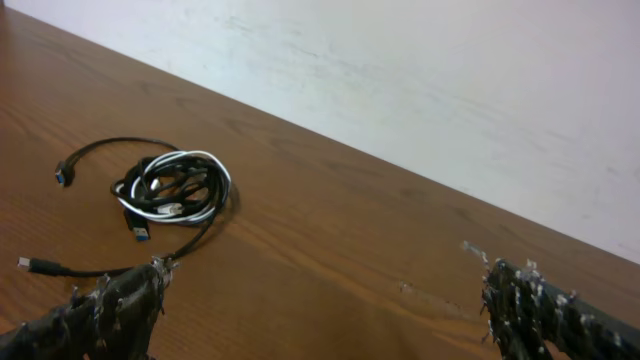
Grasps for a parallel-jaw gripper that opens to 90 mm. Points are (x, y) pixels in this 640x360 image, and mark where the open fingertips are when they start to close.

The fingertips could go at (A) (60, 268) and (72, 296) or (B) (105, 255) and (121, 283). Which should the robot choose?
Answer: A

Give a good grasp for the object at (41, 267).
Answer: [[23, 289], [94, 277]]

